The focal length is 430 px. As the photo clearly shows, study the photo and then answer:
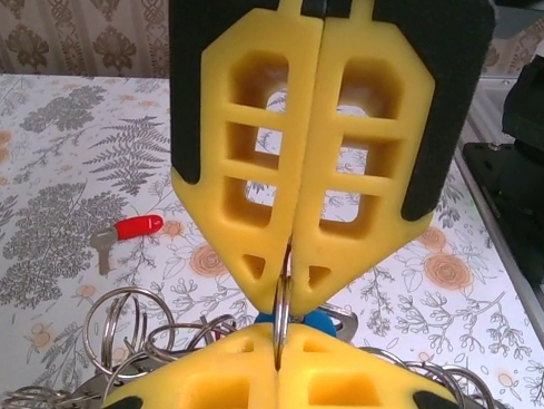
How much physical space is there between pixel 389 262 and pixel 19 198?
0.367 meters

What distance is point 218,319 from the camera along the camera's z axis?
0.328m

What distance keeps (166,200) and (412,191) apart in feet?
1.256

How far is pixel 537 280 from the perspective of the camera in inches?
14.33

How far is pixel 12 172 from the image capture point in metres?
0.467

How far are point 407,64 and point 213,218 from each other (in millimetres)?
46

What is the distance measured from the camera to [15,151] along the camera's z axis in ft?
1.628

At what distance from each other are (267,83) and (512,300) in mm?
347

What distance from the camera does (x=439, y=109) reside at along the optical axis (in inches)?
2.81

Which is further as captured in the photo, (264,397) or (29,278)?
(29,278)

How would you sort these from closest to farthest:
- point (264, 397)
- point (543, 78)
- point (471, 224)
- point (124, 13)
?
point (264, 397), point (543, 78), point (471, 224), point (124, 13)

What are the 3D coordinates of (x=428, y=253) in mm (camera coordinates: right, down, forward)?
(140, 44, 390)

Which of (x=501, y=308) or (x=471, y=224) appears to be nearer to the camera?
(x=501, y=308)

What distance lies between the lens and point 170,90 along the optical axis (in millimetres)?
78

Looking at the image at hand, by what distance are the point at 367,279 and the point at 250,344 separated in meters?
0.299

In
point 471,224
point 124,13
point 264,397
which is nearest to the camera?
point 264,397

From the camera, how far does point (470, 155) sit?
0.490 meters

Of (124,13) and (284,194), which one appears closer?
(284,194)

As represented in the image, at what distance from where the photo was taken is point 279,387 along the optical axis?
2.67 inches

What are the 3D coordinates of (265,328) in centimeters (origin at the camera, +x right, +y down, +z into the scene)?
(-0.1, 2.5, 8.8)

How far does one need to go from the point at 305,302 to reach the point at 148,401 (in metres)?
0.038

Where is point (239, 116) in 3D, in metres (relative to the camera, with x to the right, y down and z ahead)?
(-0.006, -0.016, 0.077)

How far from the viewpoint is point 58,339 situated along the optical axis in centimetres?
32.0
